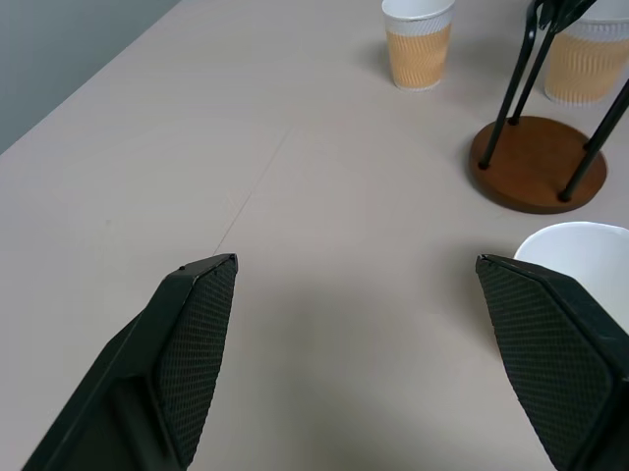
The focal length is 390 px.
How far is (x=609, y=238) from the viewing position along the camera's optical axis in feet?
0.703

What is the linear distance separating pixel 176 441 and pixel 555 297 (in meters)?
0.073

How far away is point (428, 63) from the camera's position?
40.5 centimetres

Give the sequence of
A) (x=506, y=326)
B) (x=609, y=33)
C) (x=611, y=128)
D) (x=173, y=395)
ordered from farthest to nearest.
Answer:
(x=609, y=33)
(x=611, y=128)
(x=506, y=326)
(x=173, y=395)

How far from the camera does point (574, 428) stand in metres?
0.065

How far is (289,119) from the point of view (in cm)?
44.3

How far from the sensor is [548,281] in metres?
0.076

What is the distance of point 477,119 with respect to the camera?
0.386 meters

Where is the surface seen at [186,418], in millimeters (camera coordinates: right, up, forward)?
(-23, -33, 69)

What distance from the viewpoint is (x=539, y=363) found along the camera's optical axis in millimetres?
75

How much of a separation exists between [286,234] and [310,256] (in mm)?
35

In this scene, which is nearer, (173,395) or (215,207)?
(173,395)

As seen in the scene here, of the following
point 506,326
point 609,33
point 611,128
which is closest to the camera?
point 506,326

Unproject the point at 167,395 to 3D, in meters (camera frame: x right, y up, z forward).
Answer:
(-0.024, -0.026, 0.062)

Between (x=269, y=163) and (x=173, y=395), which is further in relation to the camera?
(x=269, y=163)

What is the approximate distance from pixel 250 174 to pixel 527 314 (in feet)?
1.144

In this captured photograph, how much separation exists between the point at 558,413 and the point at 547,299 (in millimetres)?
21

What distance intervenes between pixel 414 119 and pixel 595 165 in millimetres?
167

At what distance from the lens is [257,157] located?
1.357 feet

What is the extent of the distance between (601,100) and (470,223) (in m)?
0.196

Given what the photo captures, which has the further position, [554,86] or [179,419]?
[554,86]

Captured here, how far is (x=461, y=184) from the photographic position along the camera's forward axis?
0.341m

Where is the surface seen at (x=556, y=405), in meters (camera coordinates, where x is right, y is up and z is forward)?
(0.044, -0.031, 0.070)
